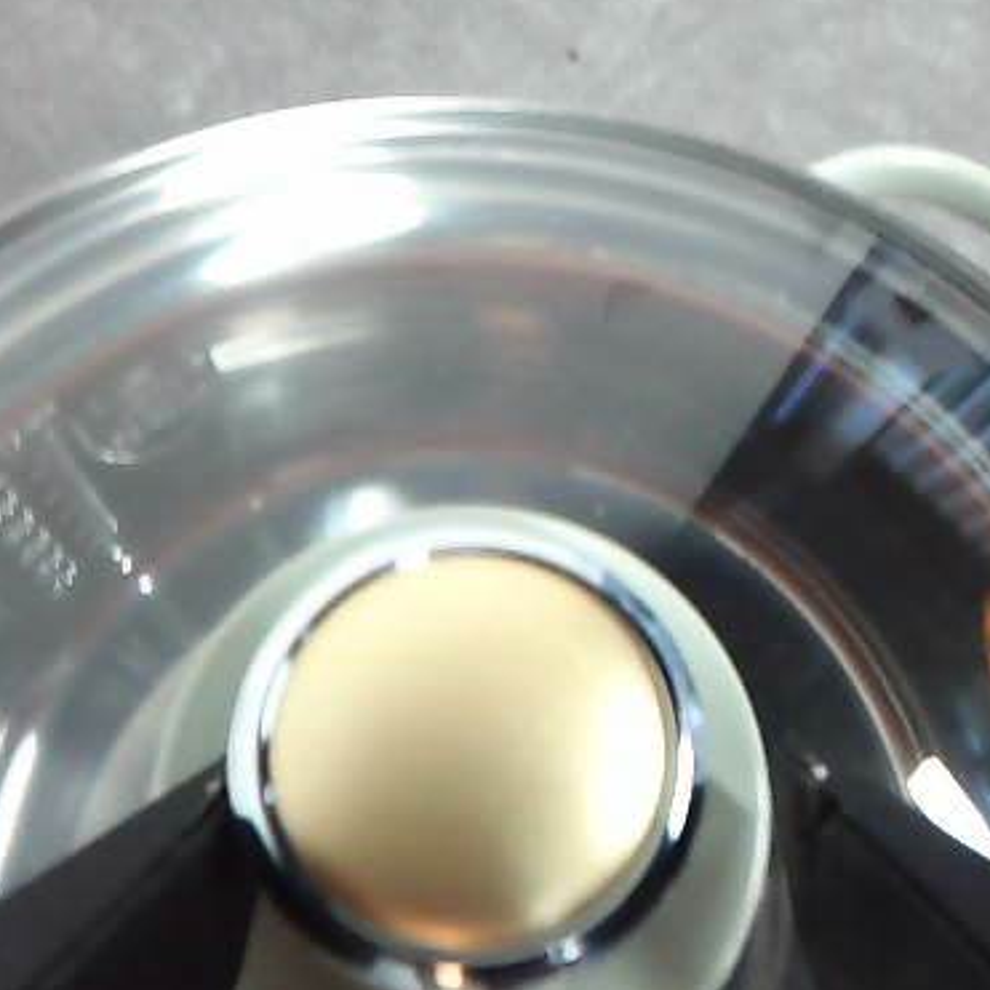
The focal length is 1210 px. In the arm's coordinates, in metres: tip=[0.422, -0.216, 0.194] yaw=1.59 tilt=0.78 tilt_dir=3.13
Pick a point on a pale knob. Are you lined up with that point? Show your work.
Pale knob: at (468, 751)
Going straight down, the gripper lands at: (520, 782)
Error right in the picture ~ -0.005 m
Error up in the picture ~ -0.001 m
Picture right, in the arm's axes = (cos(yaw), sin(yaw)) = (cos(1.59), sin(1.59)) = (-0.019, 1.000)
Picture up, in the arm's axes = (-sin(yaw), cos(yaw)) = (-1.000, -0.019)
Move = error right * picture right + error up * picture up = -0.005 * (-0.019, 1.000) + (-0.001) * (-1.000, -0.019) = (0.001, -0.005) m
New position = tip + move = (0.422, -0.216) + (0.001, -0.005) = (0.423, -0.221) m
Distance to move = sqrt(0.001**2 + (-0.005)**2) = 0.005 m
Lined up (within 0.02 m)? 0.005 < 0.02, so yes
